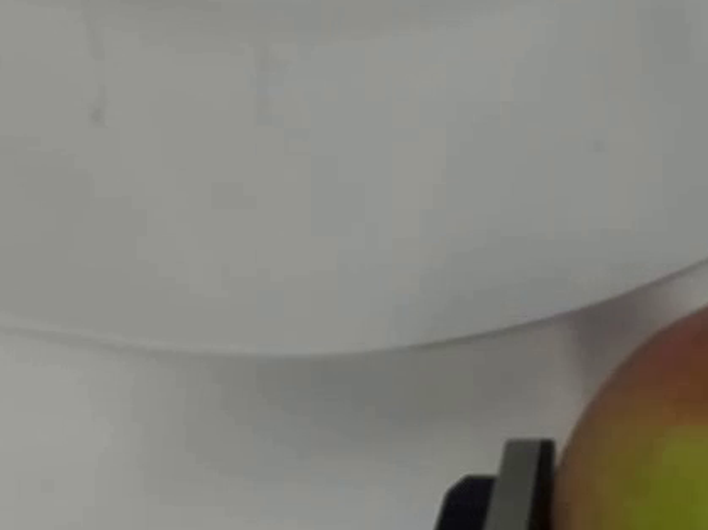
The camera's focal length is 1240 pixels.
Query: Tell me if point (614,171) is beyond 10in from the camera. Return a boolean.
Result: false
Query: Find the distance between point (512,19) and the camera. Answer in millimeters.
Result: Looks like 182mm.
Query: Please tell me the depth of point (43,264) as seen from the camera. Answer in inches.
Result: 7in from the camera.
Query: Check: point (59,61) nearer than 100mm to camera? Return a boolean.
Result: false
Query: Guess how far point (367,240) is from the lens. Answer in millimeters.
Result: 184mm, roughly.
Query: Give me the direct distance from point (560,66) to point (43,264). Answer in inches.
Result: Close to 3in.
